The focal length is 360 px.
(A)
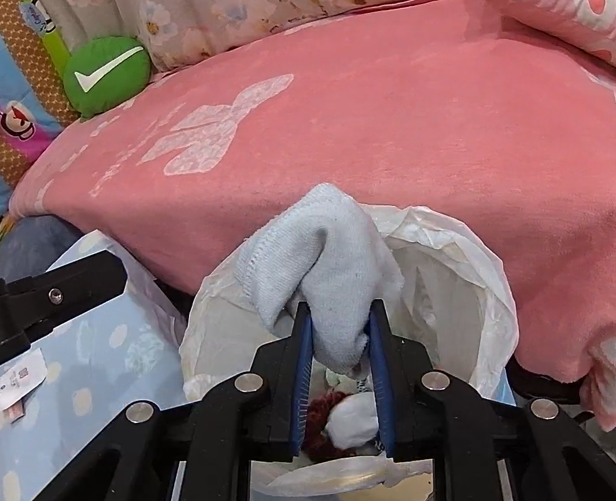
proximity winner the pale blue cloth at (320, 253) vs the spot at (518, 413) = spot at (518, 413)
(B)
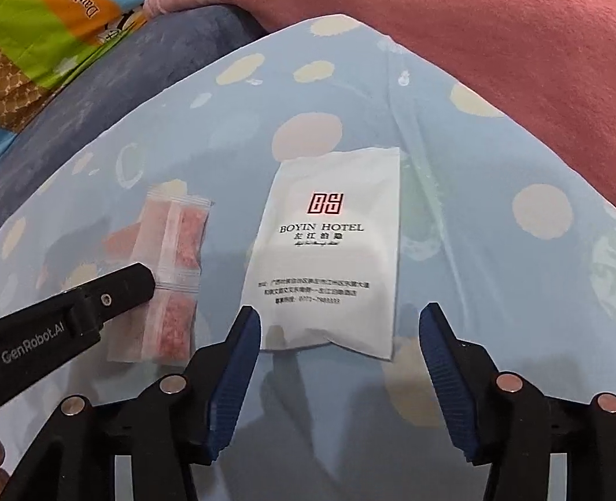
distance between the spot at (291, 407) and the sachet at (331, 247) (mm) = 72
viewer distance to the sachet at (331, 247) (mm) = 162
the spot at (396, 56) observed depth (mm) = 232
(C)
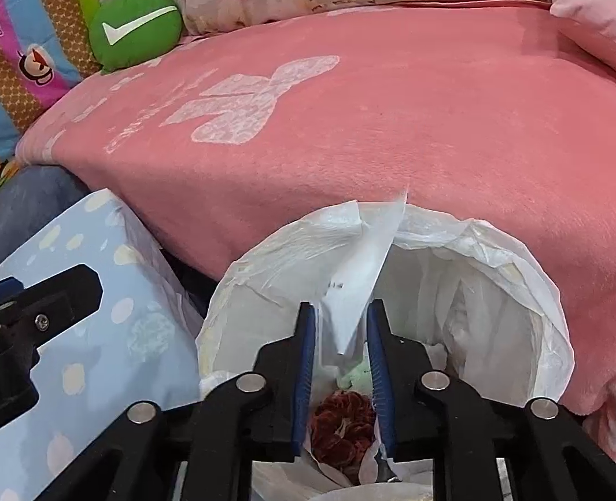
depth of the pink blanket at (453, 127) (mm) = 322
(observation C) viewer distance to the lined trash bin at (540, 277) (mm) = 208
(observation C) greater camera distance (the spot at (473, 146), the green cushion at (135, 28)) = green cushion at (135, 28)
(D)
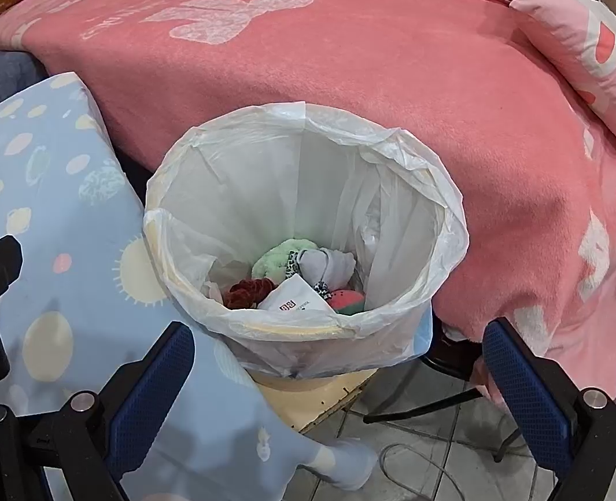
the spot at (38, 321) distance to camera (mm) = 213
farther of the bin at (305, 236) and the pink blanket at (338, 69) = bin
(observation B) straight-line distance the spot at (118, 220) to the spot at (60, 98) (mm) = 699
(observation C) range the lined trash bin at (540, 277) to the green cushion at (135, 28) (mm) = 1321
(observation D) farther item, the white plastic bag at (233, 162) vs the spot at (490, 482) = spot at (490, 482)
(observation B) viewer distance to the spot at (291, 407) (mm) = 131
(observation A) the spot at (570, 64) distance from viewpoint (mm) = 338
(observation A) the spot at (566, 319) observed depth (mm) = 264
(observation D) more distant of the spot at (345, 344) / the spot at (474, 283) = spot at (474, 283)
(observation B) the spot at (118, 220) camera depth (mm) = 236
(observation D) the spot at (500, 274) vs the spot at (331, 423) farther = spot at (331, 423)
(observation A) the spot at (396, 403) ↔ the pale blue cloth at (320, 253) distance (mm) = 62
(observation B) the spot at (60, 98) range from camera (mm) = 649
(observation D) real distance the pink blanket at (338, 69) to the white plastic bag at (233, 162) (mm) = 156
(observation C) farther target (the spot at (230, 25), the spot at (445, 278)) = spot at (230, 25)
